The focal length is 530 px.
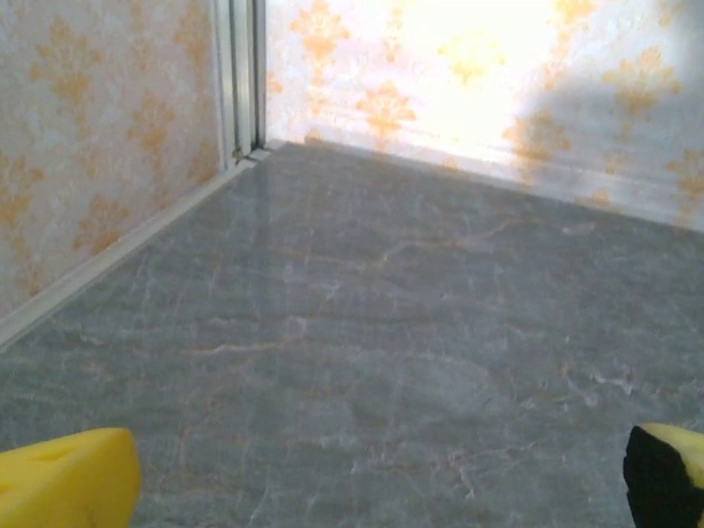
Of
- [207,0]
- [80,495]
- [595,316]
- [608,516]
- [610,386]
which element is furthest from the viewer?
[207,0]

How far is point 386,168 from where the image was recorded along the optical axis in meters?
0.477

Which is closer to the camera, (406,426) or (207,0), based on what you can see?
(406,426)

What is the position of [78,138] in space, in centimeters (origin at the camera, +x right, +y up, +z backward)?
(-19.1, 8.8, -37.0)

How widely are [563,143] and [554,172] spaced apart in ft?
0.093

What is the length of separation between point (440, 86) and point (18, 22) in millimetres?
323

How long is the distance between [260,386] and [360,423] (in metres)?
0.051

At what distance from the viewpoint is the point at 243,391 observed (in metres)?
0.249

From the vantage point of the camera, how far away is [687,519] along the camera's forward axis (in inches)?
2.82

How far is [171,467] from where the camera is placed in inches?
8.42

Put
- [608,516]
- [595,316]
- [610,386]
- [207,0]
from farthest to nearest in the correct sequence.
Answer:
[207,0] → [595,316] → [610,386] → [608,516]

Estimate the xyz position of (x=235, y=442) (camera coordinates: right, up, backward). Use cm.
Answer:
(-5.0, -7.6, -22.5)

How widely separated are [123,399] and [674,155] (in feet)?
1.486

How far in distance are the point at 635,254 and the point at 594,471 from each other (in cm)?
21.4

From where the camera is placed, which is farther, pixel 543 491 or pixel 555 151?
pixel 555 151

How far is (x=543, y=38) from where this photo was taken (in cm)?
42.7

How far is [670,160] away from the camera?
17.23 inches

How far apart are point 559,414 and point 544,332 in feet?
0.201

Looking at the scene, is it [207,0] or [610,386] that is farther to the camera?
[207,0]

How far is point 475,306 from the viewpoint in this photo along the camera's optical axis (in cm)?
31.6

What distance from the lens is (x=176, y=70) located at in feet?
1.475

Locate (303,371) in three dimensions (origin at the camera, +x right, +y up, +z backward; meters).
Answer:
(-0.024, -0.053, -0.262)

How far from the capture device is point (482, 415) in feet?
0.807
